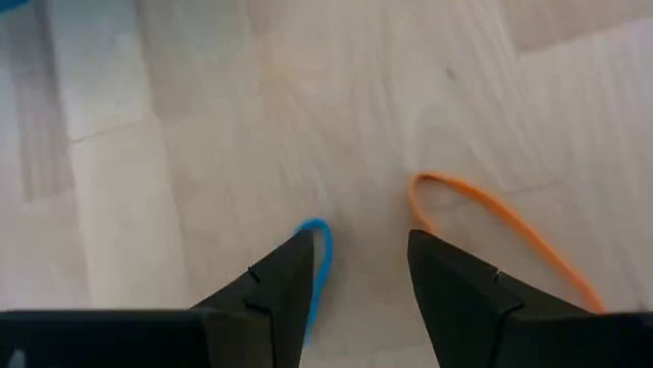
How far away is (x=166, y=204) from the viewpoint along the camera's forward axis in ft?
0.456

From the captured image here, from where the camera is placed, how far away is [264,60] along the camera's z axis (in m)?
0.136

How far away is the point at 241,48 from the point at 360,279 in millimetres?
105

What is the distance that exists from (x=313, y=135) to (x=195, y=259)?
0.227ft

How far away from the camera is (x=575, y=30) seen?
4.48 inches

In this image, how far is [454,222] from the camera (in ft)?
0.382

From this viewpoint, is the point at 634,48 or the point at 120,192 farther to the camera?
the point at 120,192

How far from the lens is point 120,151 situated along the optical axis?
0.145 metres

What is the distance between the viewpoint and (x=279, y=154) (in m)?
0.131

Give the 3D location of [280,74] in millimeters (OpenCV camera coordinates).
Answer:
(-19, -45, 134)

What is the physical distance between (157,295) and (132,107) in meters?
0.082

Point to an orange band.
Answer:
(507, 214)

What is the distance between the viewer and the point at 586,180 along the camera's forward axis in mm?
109

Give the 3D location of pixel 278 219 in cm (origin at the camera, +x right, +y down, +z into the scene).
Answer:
(-1.9, 1.3, 12.9)

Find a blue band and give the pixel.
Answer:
(317,260)

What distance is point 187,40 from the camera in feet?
0.472

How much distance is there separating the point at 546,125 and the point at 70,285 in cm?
20.2

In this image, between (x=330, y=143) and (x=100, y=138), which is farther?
(x=100, y=138)
